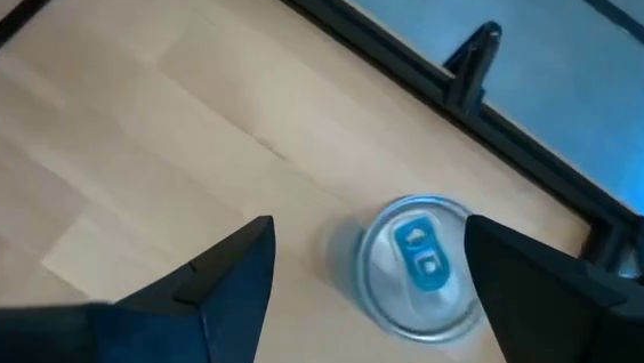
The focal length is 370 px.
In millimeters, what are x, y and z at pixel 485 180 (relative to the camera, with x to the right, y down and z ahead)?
(126, -1, 281)

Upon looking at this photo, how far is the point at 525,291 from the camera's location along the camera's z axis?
7.7 centimetres

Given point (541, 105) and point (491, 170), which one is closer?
point (491, 170)

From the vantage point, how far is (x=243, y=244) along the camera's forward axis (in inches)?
3.40

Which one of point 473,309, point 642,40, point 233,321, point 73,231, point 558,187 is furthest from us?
point 642,40

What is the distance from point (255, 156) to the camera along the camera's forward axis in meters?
0.26

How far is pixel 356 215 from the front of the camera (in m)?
0.26

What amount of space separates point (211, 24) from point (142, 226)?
0.491ft

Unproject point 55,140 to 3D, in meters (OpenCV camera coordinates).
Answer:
(-0.171, -0.026, 0.243)

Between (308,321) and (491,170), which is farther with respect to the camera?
(491,170)

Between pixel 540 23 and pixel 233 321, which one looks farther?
pixel 540 23

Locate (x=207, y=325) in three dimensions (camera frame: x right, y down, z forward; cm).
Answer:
(-1.9, 2.4, 6.4)

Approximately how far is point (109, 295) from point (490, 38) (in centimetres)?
30.0

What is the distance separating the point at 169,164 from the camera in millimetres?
251

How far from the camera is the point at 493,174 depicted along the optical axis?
283 millimetres

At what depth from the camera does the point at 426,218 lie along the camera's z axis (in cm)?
26.4

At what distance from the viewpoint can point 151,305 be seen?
6.2 centimetres

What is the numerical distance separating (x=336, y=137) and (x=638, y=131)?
1643 mm

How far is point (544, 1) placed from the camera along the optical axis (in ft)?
4.57

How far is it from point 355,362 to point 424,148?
157 mm

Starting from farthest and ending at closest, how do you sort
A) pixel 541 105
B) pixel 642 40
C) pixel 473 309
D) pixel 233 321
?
1. pixel 642 40
2. pixel 541 105
3. pixel 473 309
4. pixel 233 321

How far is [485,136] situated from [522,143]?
2.7 centimetres

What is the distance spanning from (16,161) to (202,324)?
247 millimetres
